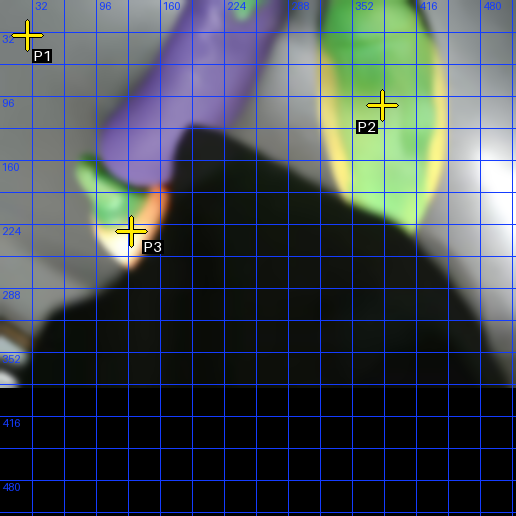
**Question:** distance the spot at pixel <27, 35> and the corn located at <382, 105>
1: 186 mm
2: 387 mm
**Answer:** 1

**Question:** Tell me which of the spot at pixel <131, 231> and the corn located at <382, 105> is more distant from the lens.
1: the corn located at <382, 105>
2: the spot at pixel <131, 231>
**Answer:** 2

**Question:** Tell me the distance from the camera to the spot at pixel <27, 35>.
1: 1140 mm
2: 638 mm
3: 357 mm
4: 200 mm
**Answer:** 4

